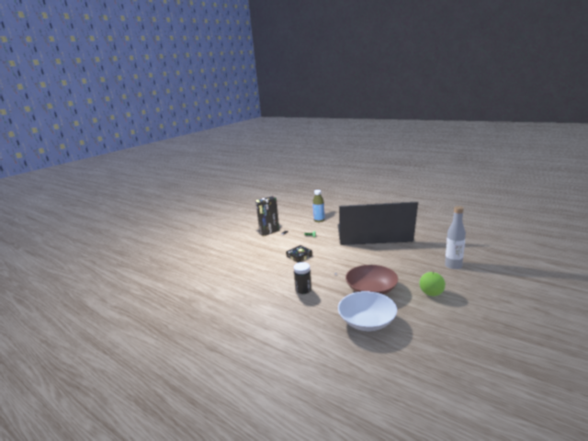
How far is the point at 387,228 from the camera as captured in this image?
158.4 centimetres

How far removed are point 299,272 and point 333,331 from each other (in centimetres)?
23.9

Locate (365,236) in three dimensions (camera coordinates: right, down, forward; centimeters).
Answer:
(30.2, 6.8, 161.4)

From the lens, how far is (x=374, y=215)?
5.082ft

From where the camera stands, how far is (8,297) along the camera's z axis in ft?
4.80

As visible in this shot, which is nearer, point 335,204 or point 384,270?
point 384,270

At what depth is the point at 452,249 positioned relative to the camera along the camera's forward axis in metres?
1.37

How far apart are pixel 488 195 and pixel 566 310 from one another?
103.4 cm

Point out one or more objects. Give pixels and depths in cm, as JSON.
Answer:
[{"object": "box", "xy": [299, 254], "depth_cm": 154.3}, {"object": "bowl", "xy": [367, 310], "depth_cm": 120.1}, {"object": "bottle", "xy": [456, 241], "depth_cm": 135.4}]

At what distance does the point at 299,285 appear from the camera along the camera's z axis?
1.31 m

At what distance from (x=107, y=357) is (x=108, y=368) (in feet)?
0.17

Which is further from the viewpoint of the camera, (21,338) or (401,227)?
(401,227)

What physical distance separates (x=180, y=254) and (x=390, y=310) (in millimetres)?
964

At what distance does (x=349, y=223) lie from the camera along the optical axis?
1578 millimetres

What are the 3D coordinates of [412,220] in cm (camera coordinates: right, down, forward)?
(48.3, -0.2, 155.5)

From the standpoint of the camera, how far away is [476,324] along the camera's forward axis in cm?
110.9

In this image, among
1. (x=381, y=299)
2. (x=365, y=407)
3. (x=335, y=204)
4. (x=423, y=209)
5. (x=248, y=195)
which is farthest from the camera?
(x=248, y=195)

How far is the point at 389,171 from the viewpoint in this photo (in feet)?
8.61
